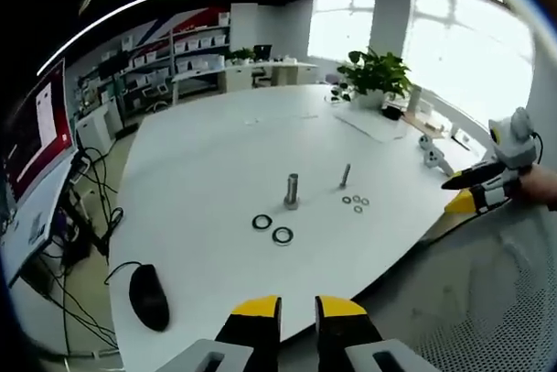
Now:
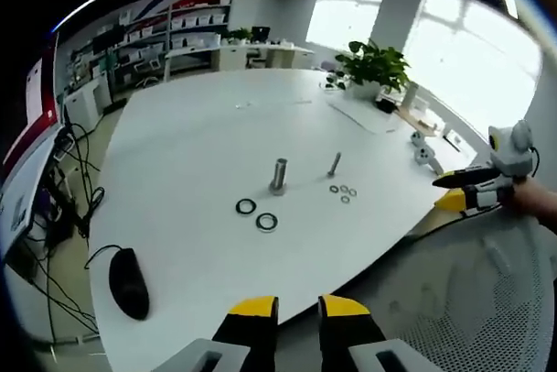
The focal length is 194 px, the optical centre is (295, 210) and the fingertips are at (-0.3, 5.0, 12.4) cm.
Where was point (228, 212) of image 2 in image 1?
[243, 227]
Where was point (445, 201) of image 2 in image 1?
[455, 204]
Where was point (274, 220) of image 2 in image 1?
[289, 233]
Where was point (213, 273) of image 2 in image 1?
[231, 286]
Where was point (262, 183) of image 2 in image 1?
[275, 199]
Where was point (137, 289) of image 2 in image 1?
[158, 303]
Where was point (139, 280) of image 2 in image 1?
[159, 294]
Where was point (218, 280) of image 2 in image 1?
[236, 293]
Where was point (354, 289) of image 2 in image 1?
[371, 297]
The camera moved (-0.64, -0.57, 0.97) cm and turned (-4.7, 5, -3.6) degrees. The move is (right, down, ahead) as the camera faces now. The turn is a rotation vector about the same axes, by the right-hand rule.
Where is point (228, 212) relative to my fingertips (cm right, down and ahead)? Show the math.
Match in image 1: (243, 227)
Lens distortion: small
With the camera's turn undone = (243, 227) rotated by (4.7, -5, 3.6) degrees = (224, 207)
Disparity in y = 207 - 212 = -5 px, too small to triangulate
Depth by eye ~ 31.0 cm
Right of the camera ~ -11.2 cm
Down from the camera ~ 0.2 cm
Offset = (right, down, depth) - fingertips = (-11.2, 0.2, 31.0) - (-0.3, 5.0, 12.4) = (-10.9, -4.8, 18.6) cm
Is that point where the fingertips would close? no
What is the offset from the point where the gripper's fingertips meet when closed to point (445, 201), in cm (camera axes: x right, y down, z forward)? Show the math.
Match in image 1: (455, 204)
Lens distortion: too large to triangulate
Depth by eye ~ 21.3 cm
Right of the camera ~ 21.3 cm
Down from the camera ~ -1.4 cm
Offset = (right, down, depth) - fingertips = (21.3, -1.4, 21.3) - (-0.3, 5.0, 12.4) = (21.6, -6.4, 8.9) cm
Is that point where the fingertips would close? no
